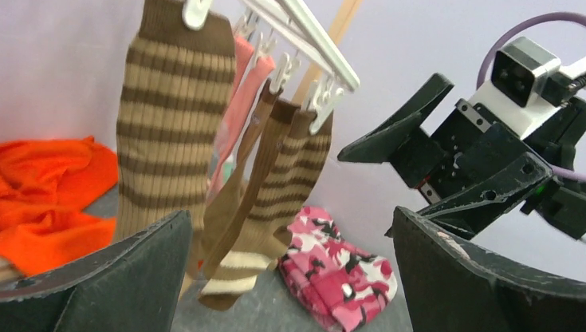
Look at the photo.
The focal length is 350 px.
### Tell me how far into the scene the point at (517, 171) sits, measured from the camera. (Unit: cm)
roughly 25.7 centimeters

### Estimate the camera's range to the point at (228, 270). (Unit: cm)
roughly 42.4 centimeters

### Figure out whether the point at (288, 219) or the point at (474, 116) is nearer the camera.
the point at (474, 116)

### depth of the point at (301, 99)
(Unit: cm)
roughly 60.3 centimeters

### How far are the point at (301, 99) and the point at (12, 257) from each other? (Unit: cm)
roughly 45.8 centimeters

